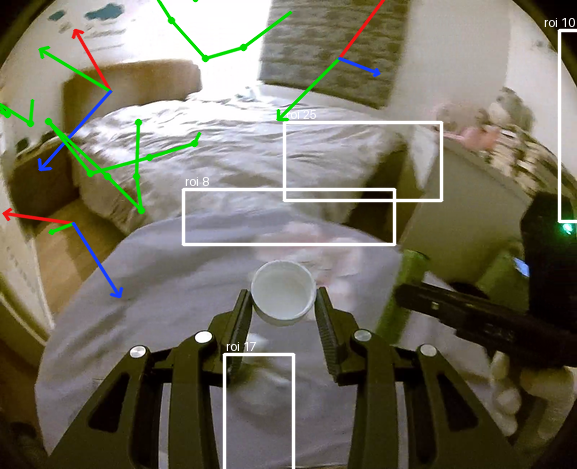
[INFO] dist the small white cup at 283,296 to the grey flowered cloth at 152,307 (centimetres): 17.3
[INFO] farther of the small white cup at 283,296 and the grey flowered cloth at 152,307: grey flowered cloth
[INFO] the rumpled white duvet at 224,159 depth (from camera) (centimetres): 67.7
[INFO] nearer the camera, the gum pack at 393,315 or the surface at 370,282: gum pack at 393,315
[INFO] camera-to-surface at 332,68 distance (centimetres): 135.6
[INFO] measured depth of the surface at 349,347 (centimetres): 7.4
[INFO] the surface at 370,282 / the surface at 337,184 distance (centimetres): 51.7
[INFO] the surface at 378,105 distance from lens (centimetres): 135.4
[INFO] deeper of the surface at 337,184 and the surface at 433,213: surface at 337,184
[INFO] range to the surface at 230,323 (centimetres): 8.5
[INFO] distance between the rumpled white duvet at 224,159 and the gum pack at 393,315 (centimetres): 67.7
